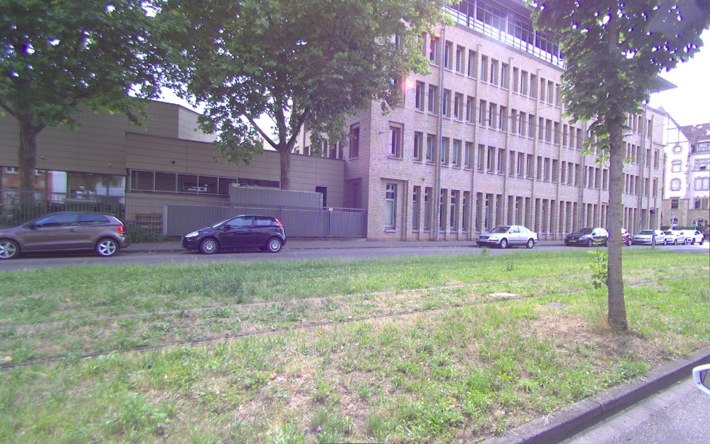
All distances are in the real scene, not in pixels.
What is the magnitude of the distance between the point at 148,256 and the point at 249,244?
148 inches

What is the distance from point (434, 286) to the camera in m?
7.52

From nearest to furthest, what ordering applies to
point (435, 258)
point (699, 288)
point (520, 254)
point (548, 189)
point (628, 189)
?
point (699, 288)
point (435, 258)
point (520, 254)
point (548, 189)
point (628, 189)

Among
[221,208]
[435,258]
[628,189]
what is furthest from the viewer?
[628,189]

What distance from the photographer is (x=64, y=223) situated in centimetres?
1144

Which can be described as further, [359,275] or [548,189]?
[548,189]

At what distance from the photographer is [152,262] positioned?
9397mm

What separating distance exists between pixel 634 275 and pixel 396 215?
587 inches

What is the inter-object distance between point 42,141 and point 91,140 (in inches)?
88.3

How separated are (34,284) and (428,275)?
780 cm

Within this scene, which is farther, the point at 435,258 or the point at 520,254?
the point at 520,254

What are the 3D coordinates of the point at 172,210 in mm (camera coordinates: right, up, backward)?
(-8695, 646, -17117)

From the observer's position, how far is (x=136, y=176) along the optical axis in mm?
22604

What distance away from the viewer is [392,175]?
23379mm

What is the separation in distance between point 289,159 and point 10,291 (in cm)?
1805

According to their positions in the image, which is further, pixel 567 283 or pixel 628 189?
pixel 628 189

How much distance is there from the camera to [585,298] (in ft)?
22.4

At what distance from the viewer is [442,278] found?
27.2 ft

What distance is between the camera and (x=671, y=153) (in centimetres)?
7171

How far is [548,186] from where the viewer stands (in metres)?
32.8

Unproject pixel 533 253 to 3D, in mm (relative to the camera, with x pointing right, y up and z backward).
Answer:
(7734, -1217, -16003)

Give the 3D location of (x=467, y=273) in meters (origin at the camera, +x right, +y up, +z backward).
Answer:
(2.79, -1.20, -9.27)

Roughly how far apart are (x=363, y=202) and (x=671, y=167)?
3124 inches
